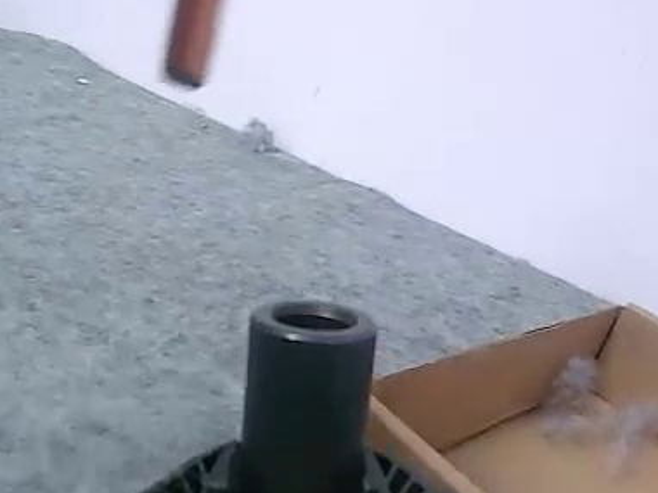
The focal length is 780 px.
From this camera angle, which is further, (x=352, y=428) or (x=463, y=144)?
(x=463, y=144)

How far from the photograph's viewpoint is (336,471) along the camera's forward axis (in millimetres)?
116

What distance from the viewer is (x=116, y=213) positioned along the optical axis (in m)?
0.38

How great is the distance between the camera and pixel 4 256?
12.40 inches

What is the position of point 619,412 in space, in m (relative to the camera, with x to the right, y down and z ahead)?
(0.115, 0.066, 0.303)

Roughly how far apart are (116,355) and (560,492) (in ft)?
0.52

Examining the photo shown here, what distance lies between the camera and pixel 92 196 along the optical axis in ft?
1.26

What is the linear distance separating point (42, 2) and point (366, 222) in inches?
14.18

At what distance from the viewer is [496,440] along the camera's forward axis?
0.899 ft

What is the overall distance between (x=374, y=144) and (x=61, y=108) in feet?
0.63

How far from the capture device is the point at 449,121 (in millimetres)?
470

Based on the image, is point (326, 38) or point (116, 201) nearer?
point (116, 201)

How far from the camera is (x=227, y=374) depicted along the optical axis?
0.28 metres

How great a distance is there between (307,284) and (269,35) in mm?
231

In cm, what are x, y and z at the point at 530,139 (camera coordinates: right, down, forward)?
(11.5, -6.1, 44.6)

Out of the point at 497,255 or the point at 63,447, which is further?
the point at 497,255

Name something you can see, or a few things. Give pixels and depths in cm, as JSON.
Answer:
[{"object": "black cylindrical sleeve", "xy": [307, 409], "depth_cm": 11.2}]

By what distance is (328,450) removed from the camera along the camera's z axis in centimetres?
11.4
